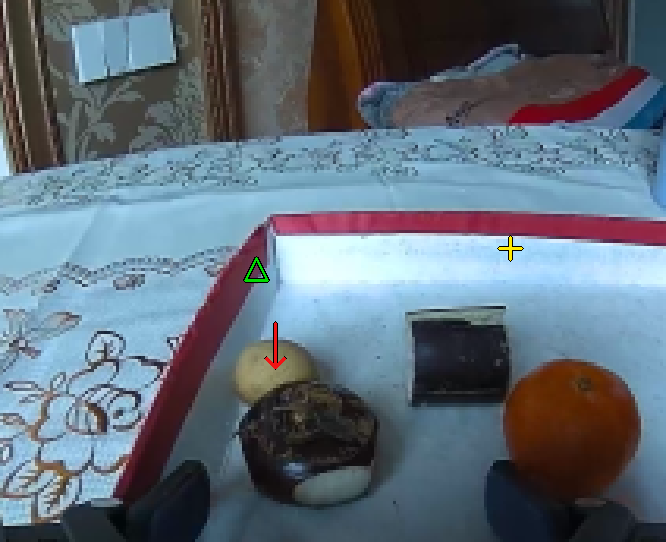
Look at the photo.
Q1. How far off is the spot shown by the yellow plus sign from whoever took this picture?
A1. ~26.8 centimeters

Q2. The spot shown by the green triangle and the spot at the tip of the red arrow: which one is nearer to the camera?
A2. The spot at the tip of the red arrow

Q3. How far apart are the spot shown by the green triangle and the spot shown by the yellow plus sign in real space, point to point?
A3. ~11.8 centimeters

